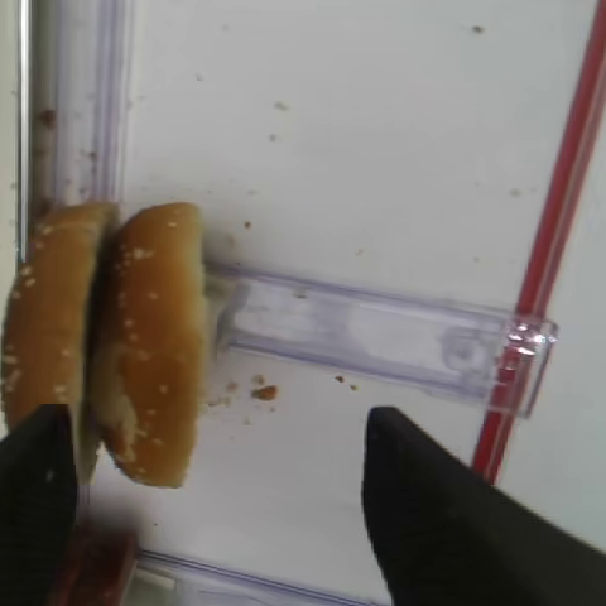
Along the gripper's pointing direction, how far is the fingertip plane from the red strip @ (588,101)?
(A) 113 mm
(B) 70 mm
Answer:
A
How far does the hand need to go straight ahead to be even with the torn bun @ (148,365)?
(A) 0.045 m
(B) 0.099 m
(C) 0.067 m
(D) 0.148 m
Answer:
A
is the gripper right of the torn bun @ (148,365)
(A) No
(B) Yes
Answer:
B
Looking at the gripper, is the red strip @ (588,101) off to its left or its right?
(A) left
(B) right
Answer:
B
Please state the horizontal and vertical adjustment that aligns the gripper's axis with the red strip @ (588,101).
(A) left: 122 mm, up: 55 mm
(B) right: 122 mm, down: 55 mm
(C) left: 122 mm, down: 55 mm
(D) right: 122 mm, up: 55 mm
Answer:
D
